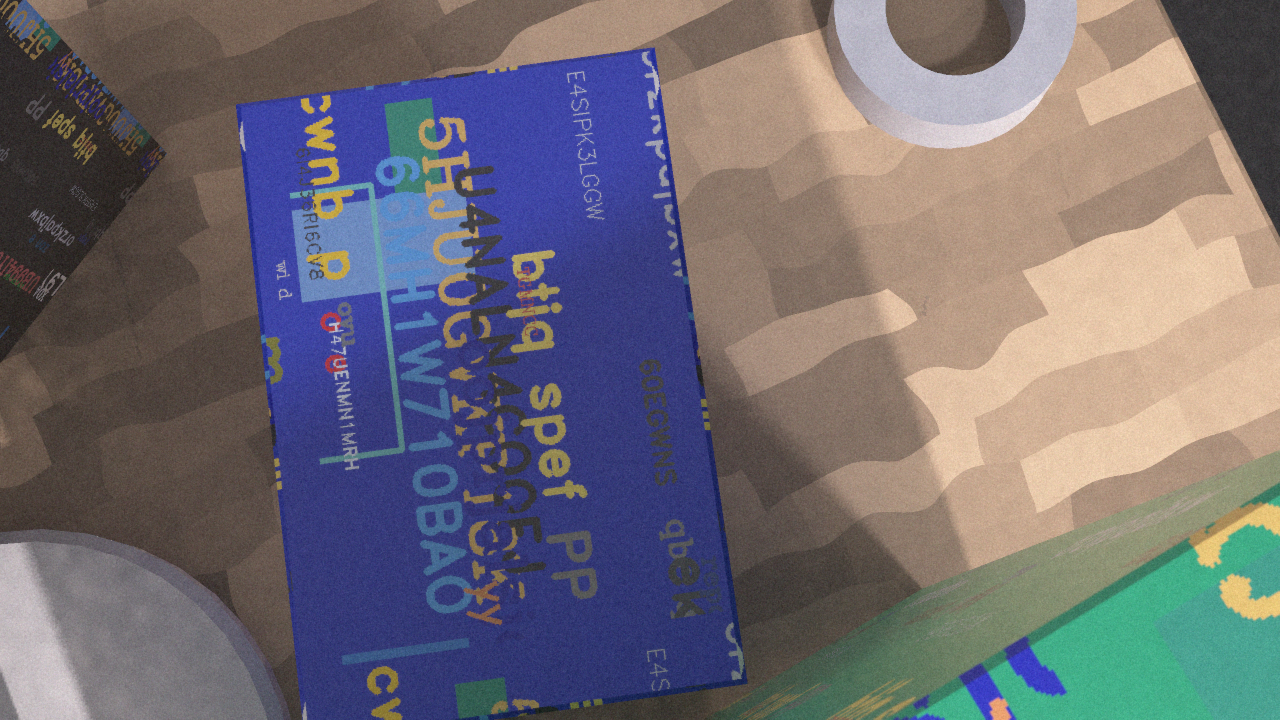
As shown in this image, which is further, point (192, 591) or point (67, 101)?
point (192, 591)

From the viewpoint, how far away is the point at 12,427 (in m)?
0.451

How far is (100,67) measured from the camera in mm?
465

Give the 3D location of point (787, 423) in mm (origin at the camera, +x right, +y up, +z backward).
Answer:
(34, -15, -449)

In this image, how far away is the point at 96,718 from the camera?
0.426 m

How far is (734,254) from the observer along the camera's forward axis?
17.95 inches

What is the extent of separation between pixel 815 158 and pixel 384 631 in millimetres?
225

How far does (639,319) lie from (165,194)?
22.0cm

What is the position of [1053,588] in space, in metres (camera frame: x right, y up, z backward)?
(0.039, -0.021, -0.182)

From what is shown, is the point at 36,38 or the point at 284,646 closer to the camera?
the point at 36,38

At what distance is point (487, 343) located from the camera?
0.273 m

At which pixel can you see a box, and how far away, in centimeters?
[487,395], 27.1 centimeters

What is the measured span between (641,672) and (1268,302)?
0.801ft

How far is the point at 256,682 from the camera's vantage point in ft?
1.402

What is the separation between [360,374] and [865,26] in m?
0.210

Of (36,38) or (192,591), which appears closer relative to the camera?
(36,38)

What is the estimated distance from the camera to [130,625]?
429 mm

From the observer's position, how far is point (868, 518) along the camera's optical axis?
44.5 cm
